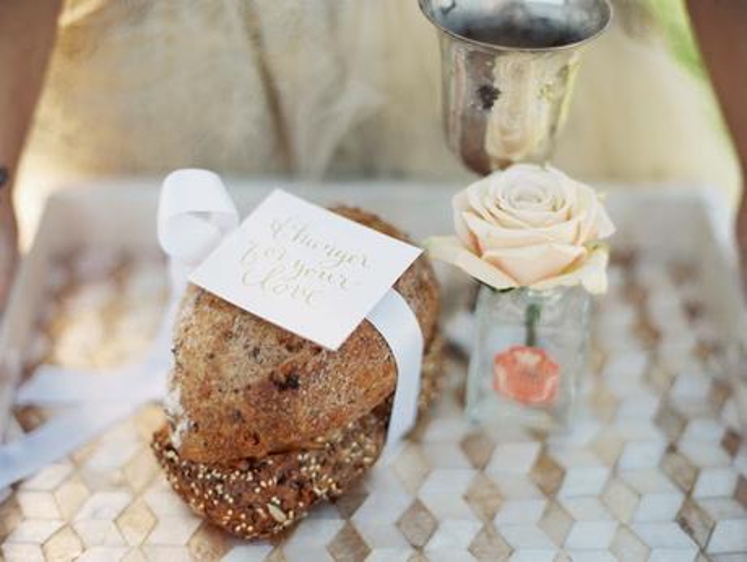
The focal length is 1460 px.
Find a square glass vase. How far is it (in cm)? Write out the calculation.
Location: (528, 356)
Edges: (507, 423), (549, 289)
Size in pixels = √((549 - 507)² + (423 - 289)²) = 140 px
True size ≈ 6.2 cm
Depth = focal length × true size / size in pixels = 1460 × 6.2 / 140 = 64.7 cm
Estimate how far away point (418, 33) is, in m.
0.704
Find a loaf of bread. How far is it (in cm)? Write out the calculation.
Location: (280, 406)
Edges: (169, 481), (436, 299)
Size in pixels = √((436 - 169)² + (481 - 299)²) = 323 px
True size ≈ 13.2 cm
Depth = focal length × true size / size in pixels = 1460 × 13.2 / 323 = 59.7 cm
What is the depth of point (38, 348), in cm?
70.0
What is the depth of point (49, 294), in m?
0.728
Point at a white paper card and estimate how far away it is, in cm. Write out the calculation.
Location: (304, 268)
Edges: (203, 262), (400, 275)
Size in pixels = √((400 - 203)² + (275 - 262)²) = 197 px
True size ≈ 8.3 cm
Depth = focal length × true size / size in pixels = 1460 × 8.3 / 197 = 61.5 cm
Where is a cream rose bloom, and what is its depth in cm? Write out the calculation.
Location: (528, 231)
Edges: (429, 239), (611, 234)
Size in pixels = √((611 - 429)² + (239 - 234)²) = 182 px
True size ≈ 7.4 cm
Depth = focal length × true size / size in pixels = 1460 × 7.4 / 182 = 59.4 cm
